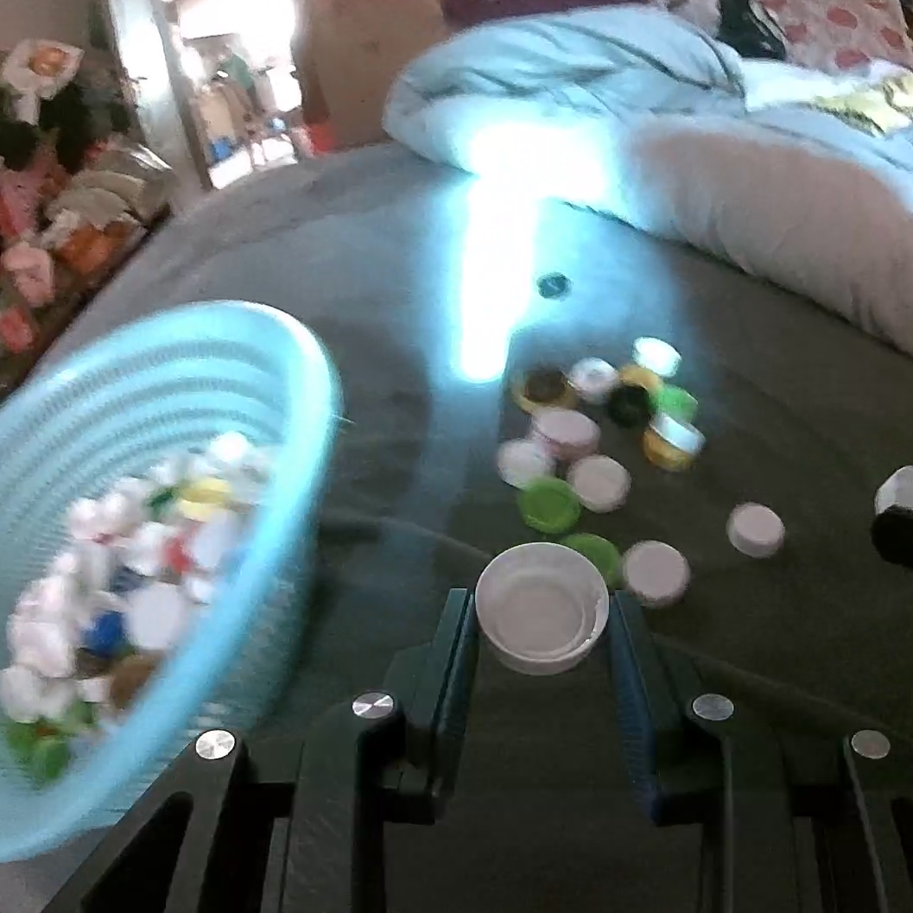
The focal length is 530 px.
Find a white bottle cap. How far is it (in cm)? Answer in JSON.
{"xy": [542, 606], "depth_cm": 11.8}
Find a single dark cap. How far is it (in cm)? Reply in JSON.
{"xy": [551, 284], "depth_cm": 46.7}
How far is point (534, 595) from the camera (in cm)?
11.9
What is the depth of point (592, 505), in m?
0.294
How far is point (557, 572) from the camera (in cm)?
12.2
